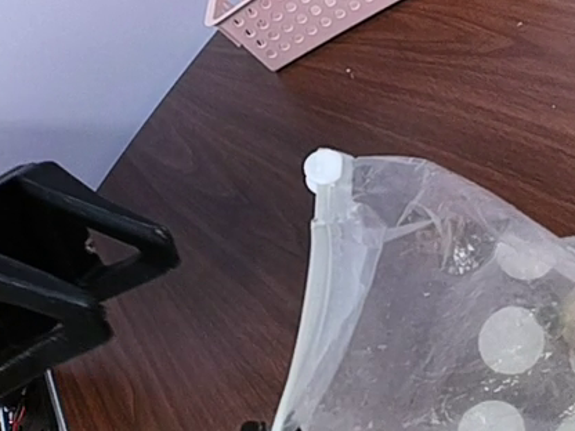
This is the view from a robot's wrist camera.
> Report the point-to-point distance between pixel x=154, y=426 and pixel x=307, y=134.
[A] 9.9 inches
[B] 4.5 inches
[A] 9.9 inches
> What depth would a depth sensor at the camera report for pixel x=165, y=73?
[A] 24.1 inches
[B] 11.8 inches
[A] 24.1 inches
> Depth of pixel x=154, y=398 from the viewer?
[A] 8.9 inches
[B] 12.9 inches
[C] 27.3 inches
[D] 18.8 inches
[B] 12.9 inches
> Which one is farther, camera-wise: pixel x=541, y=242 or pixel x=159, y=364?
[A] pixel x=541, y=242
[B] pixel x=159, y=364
[B] pixel x=159, y=364
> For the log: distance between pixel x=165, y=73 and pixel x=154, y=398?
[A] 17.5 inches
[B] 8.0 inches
[A] 17.5 inches
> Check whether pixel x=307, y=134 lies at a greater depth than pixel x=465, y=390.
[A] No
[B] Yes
[B] Yes
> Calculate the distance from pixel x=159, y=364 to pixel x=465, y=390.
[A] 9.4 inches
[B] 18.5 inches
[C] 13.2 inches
[A] 9.4 inches
